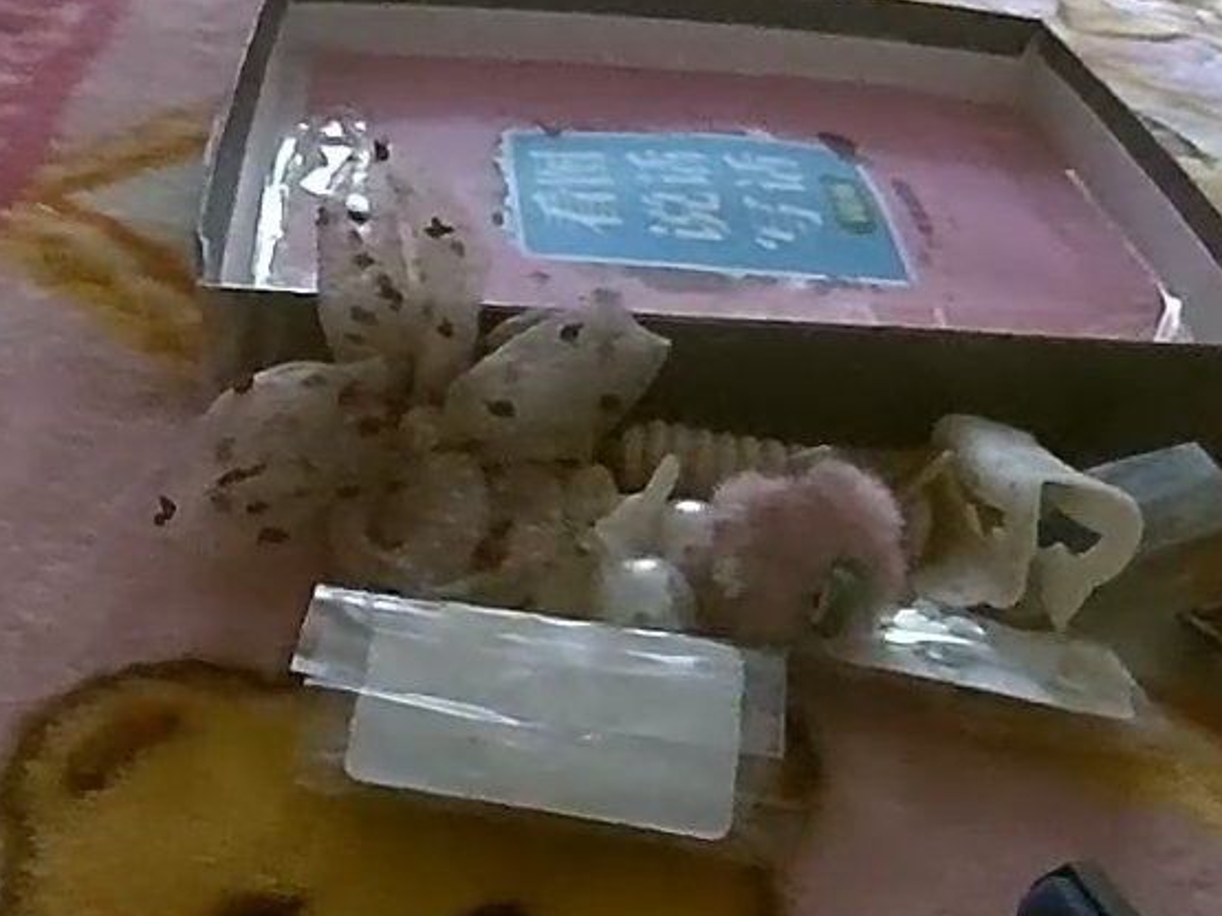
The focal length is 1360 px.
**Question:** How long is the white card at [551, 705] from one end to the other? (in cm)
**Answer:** about 7.0 cm

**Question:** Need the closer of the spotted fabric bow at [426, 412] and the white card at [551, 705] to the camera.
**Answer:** the white card

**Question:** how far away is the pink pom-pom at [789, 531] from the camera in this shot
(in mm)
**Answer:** about 253 mm

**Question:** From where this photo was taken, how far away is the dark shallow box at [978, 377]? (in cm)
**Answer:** about 31.8 cm

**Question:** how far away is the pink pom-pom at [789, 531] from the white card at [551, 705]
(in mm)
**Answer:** about 56 mm

